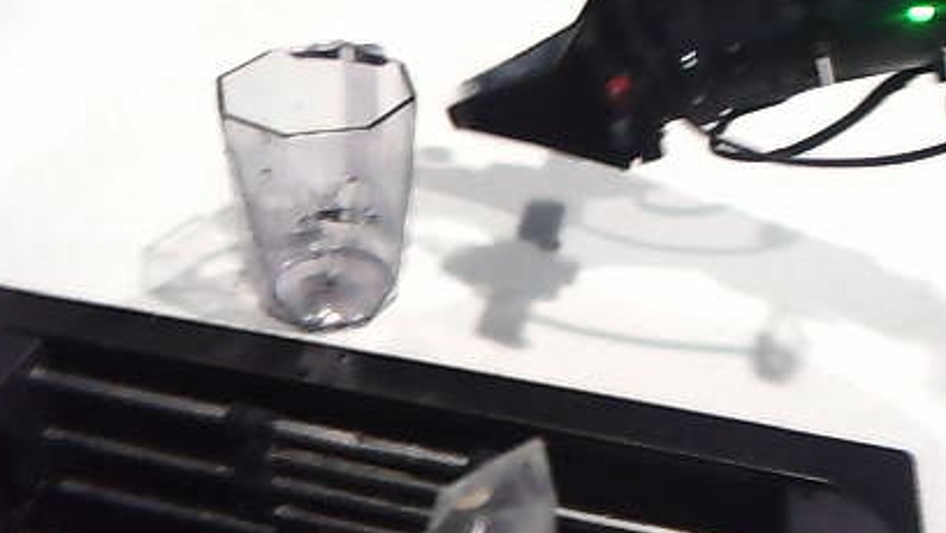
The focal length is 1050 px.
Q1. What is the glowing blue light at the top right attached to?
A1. The light is green; it's on a black device.

Q2. Estimate the actual length of the mug near x=321, y=186. Use cm.
A2. 12.2

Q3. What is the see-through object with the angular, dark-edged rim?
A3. It is an empty-looking clear drinking glass or cup.

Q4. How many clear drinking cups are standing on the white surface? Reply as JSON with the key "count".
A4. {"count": 1}

